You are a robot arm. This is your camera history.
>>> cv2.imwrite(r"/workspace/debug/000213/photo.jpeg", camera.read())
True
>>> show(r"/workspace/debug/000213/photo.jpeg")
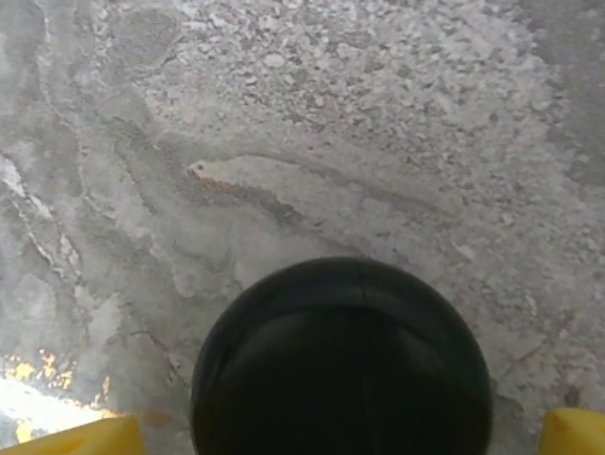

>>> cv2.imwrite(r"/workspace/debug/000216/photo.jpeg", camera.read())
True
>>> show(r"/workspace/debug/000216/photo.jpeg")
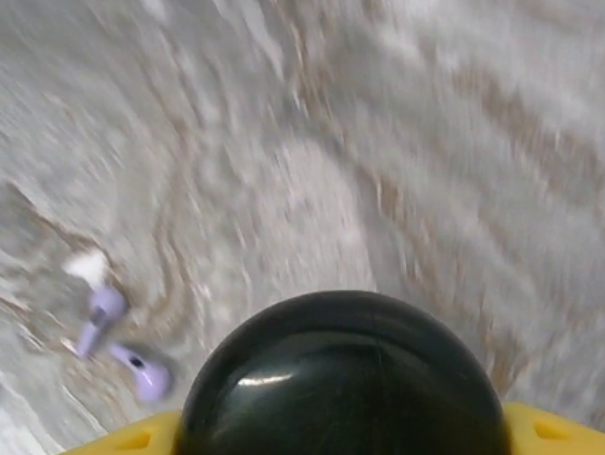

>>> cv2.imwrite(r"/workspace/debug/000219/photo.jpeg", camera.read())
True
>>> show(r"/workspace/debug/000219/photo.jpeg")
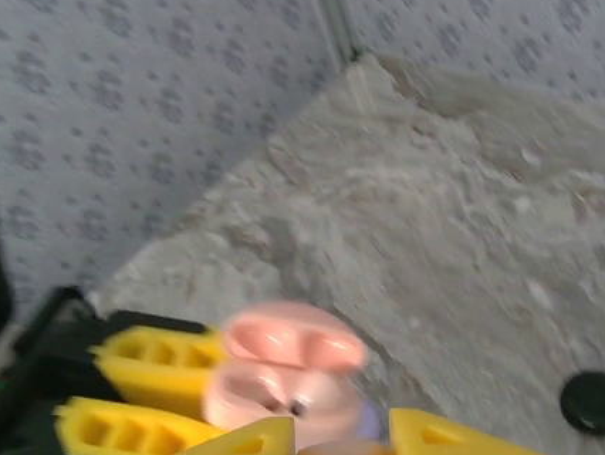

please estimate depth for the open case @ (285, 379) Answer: 17.6 cm
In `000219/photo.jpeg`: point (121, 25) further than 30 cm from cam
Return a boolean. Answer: True
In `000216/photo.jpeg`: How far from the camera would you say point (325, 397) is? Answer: 7.3 cm
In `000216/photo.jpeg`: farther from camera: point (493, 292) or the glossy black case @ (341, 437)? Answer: Point (493, 292)
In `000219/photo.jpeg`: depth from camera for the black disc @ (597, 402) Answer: 38.6 cm
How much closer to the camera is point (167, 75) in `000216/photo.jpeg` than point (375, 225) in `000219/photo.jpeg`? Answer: 27.9 cm
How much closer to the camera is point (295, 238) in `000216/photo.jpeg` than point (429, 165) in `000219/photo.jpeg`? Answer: 35.8 cm
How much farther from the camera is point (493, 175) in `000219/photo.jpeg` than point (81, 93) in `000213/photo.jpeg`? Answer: 49.1 cm
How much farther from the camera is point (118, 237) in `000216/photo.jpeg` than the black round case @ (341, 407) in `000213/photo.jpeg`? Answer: 19.8 cm
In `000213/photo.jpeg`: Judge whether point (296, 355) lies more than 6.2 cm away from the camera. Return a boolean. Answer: True
